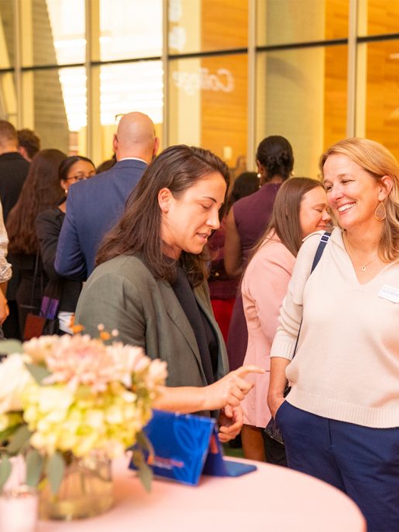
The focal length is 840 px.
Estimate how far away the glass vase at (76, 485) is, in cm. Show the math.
Endpoints: (38, 490), (114, 490)
True size ≈ 13.7 cm
Size in the image = 114 - 38 = 76 px
Distance from the camera = focal length × true size / size in the image = 840 × 13.7 / 76 = 151.4 cm
